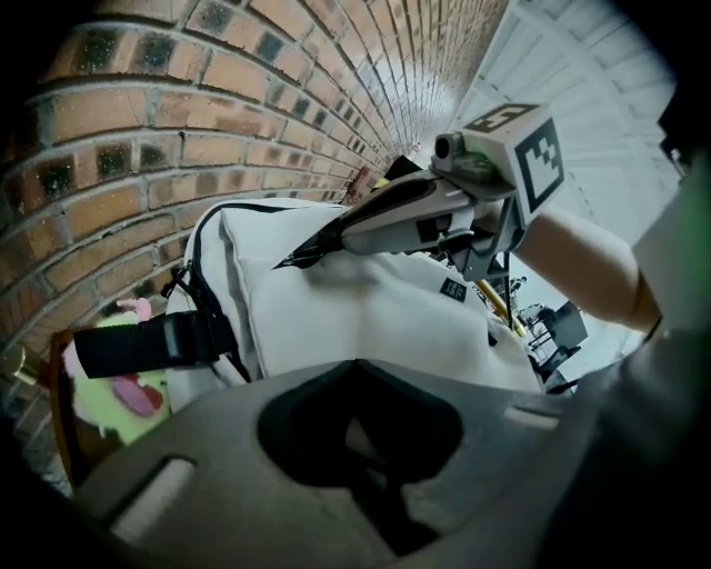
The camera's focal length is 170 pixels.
<question>How far away from the viewer does the surface at (369,361) sit?
a. 54.2 cm
b. 17.5 cm
c. 30.8 cm
d. 9.9 cm</question>
<answer>d</answer>
<question>How far away from the viewer does the surface at (307,136) sit?
a. 69.8 cm
b. 32.8 cm
c. 15.4 cm</question>
<answer>b</answer>
<question>How far away from the viewer does the surface at (467,231) sit?
a. 11.8 cm
b. 22.6 cm</question>
<answer>a</answer>
<question>How far away from the viewer does the surface at (368,159) sit?
a. 17.9 cm
b. 74.2 cm
c. 36.5 cm
d. 150.8 cm</question>
<answer>b</answer>
